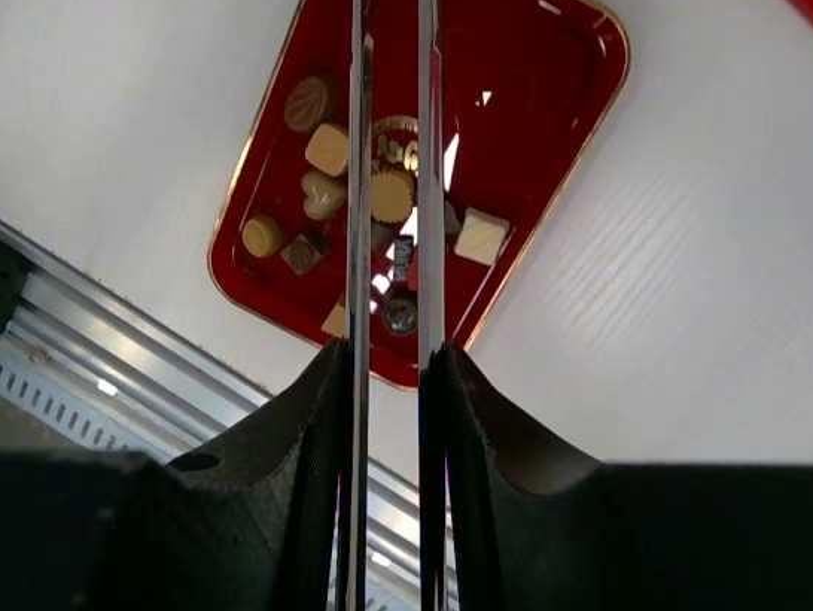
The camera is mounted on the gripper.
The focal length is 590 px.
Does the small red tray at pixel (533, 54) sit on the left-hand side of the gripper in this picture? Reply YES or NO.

NO.

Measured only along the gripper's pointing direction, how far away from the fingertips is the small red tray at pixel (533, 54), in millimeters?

The small red tray at pixel (533, 54): 206 millimeters.

